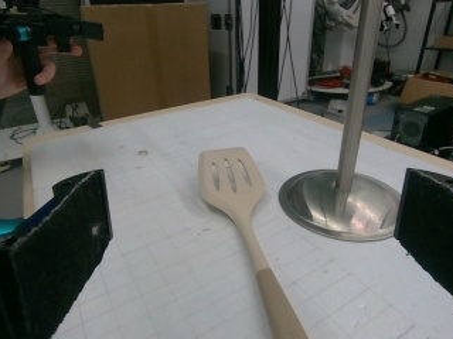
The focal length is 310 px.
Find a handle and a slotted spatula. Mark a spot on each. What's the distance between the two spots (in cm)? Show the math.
Handle: pixel (276, 300), depth ≈ 23.3 cm
Slotted spatula: pixel (241, 194), depth ≈ 35.7 cm
Gap in the image plane ≈ 7.3 cm
Depth gap = 35.7 - 23.3 = 12.4 cm
Straight-line distance = √(gap in the image plane² + depth gap²) = √(7.3² + 12.4²) = 14.4 cm
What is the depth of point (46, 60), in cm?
41.5
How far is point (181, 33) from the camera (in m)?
1.938
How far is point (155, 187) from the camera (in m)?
0.421
